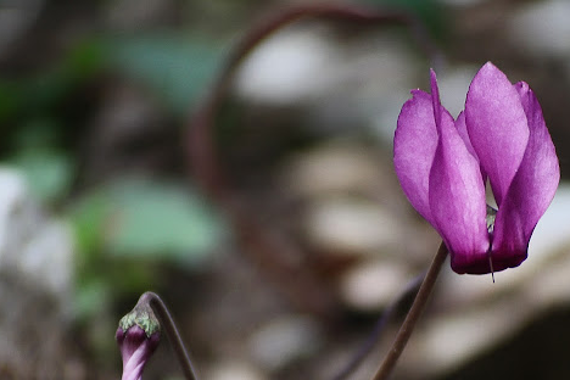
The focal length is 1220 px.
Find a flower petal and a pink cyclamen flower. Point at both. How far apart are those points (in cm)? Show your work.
Flower petal: at (457, 194), depth: about 12.9 cm
Pink cyclamen flower: at (476, 161), depth: about 13.0 cm
Offset across the image: about 0.4 cm
Depth offset = 13.0 - 12.9 = 0.1 cm
Distance = sqrt(offset across the image^2 + depth offset^2) = sqrt(0.4^2 + 0.1^2) = 0.4 cm
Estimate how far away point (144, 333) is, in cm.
13.4
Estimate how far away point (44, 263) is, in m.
0.198
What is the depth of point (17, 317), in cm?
18.7
